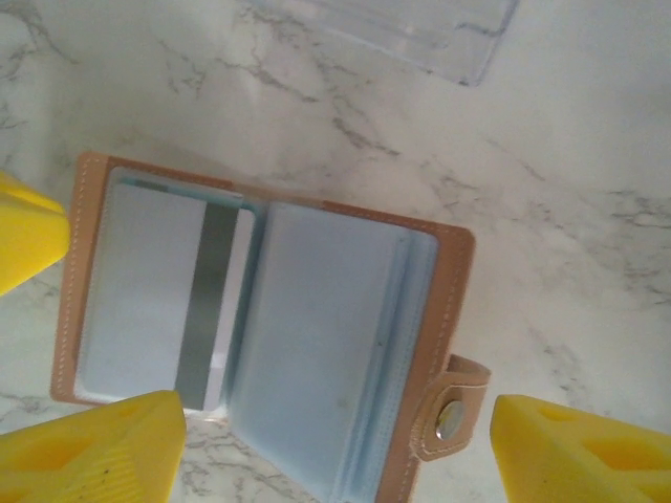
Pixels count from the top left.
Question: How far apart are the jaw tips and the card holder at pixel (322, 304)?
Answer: 5.1 centimetres

